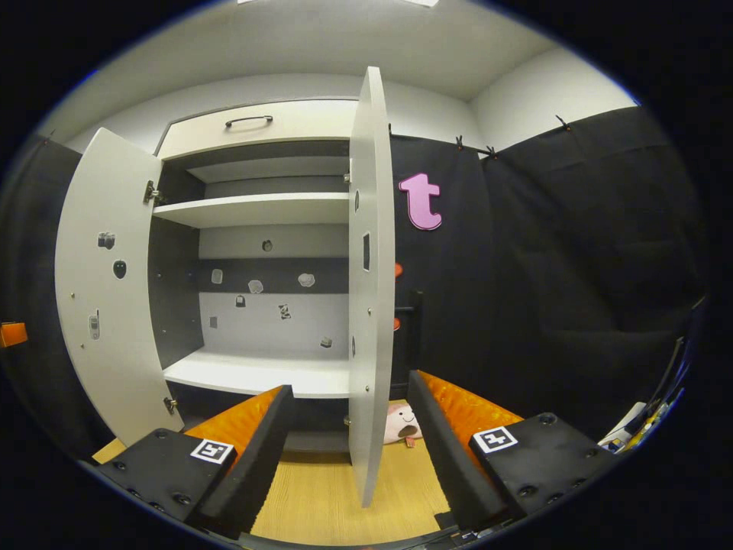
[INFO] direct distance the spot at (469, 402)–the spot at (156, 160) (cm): 68
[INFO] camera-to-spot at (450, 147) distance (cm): 101
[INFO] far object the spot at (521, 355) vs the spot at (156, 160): spot at (521, 355)
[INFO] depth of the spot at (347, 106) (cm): 43
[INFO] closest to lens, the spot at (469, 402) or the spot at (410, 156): spot at (469, 402)
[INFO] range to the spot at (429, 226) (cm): 96
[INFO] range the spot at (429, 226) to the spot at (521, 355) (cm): 73
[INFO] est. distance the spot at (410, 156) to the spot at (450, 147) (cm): 27
